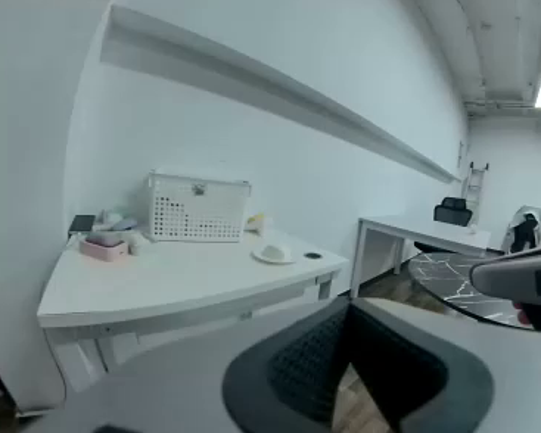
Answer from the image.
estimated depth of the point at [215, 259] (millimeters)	669
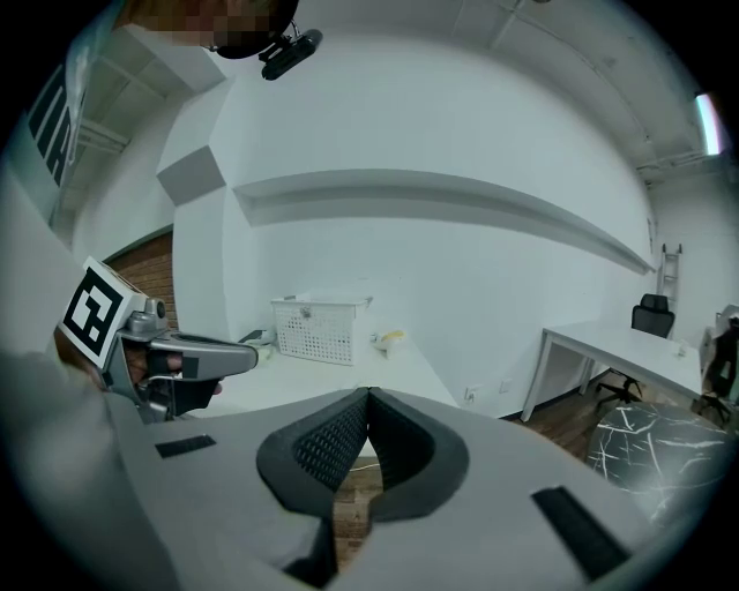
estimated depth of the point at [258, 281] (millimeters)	795
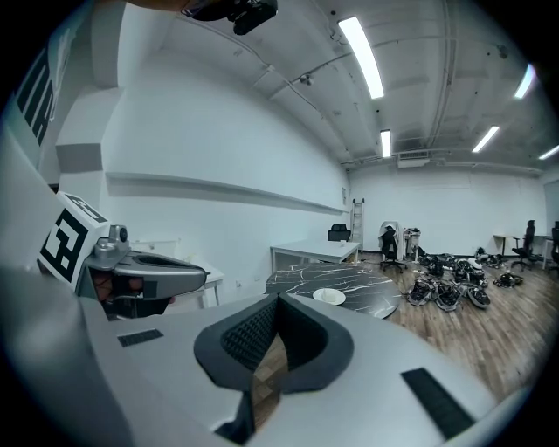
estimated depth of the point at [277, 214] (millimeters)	1928
